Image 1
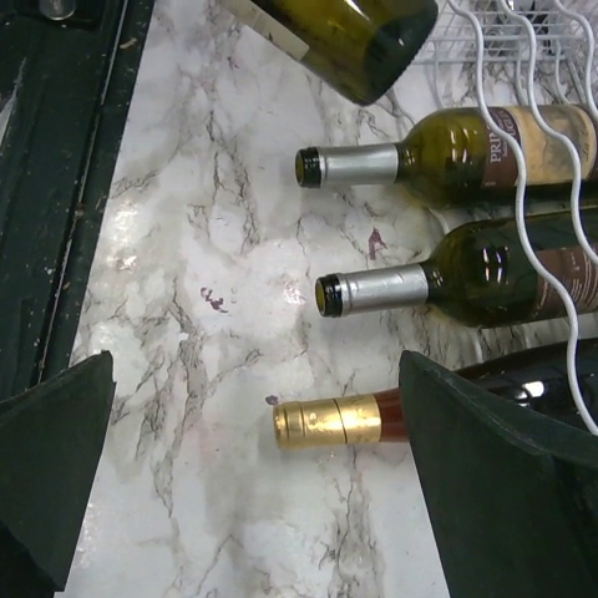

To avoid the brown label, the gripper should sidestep left.
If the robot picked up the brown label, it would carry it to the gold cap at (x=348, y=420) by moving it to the left in the frame.
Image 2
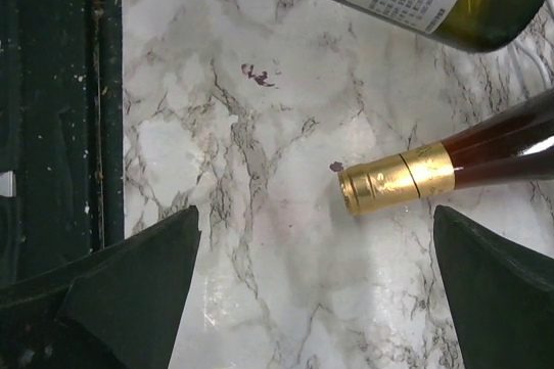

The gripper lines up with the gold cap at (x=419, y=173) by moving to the right.
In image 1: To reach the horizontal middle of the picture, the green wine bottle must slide left.
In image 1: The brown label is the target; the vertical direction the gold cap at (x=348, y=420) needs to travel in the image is up.
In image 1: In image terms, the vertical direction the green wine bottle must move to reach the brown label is up.
